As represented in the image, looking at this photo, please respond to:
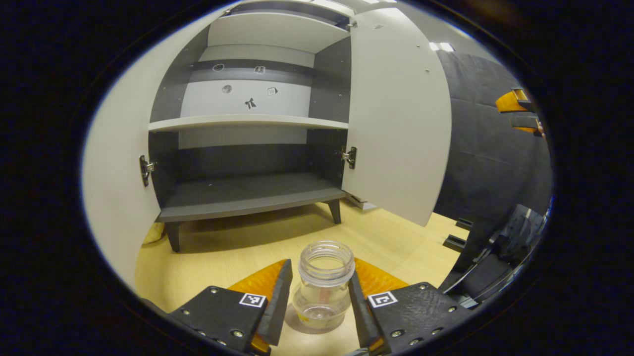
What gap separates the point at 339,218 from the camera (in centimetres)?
46.9

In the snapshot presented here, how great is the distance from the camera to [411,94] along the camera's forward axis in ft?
0.704

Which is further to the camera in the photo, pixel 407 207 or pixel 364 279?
pixel 407 207

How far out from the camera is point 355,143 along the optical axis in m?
0.364

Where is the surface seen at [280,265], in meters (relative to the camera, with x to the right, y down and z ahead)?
(-0.033, 0.090, 0.124)

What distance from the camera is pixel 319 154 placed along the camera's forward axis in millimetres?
524

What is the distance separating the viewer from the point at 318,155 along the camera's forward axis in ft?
1.747

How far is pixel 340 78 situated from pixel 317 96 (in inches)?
5.80

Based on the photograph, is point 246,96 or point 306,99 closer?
point 246,96

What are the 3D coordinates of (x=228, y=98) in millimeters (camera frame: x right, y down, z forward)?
(-314, -333, 426)

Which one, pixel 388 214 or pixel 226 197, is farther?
pixel 388 214

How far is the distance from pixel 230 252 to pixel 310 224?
0.835 ft

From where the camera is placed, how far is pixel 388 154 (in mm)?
290

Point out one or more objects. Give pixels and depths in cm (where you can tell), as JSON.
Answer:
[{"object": "cabinet", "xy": [247, 198], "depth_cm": 33.1}, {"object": "coaster", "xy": [297, 327]}, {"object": "wooden table", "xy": [237, 247], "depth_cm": 32.6}]

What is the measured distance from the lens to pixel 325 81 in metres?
0.480

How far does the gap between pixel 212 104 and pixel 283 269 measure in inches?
23.28

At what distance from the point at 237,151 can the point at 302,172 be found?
0.244 meters

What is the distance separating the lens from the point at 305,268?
0.345 ft
